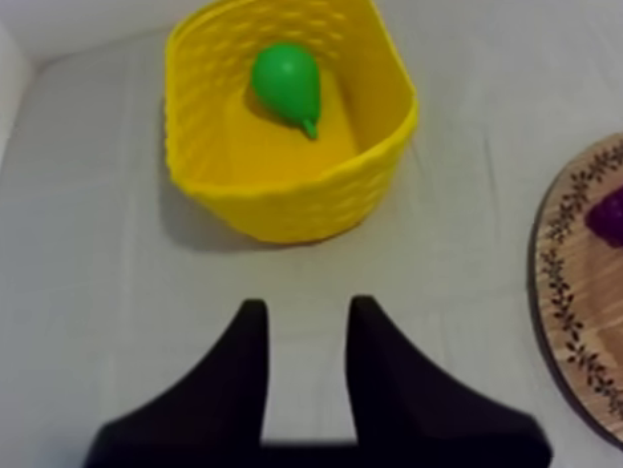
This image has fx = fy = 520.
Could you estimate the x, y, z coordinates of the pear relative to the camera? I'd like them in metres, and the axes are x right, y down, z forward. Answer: (-0.011, -0.125, 0.469)
